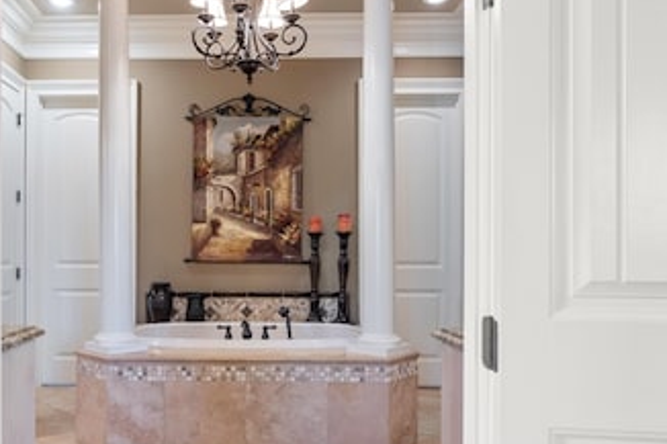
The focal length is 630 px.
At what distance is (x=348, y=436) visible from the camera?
135 inches

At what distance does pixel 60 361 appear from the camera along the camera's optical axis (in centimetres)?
484

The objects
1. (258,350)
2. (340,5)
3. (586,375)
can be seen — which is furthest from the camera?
(340,5)

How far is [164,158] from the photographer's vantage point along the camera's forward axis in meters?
5.01

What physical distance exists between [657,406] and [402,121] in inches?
175

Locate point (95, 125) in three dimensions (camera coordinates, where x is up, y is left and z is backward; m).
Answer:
(0.78, 1.95, -4.95)

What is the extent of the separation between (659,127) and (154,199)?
4.38 meters

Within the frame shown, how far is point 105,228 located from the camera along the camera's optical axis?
11.5 feet

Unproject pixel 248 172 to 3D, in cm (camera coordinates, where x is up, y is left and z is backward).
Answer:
(39, 70, -504)

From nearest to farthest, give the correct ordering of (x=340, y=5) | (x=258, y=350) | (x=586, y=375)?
1. (x=586, y=375)
2. (x=258, y=350)
3. (x=340, y=5)

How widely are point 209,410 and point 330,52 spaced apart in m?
3.07

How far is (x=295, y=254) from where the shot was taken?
5.06 metres

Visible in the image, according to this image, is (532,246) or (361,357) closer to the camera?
(532,246)

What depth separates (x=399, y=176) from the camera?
17.6ft

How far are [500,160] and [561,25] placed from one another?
0.24m

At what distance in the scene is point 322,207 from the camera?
5164 millimetres

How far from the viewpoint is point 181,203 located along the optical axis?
502cm

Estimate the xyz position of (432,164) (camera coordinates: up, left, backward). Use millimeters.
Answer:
(463, -785, -5393)

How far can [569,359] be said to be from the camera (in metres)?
1.08

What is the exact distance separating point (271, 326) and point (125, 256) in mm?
1387

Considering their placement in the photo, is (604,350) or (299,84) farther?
(299,84)

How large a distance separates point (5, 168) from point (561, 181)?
14.3ft

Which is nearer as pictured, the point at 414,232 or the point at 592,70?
the point at 592,70
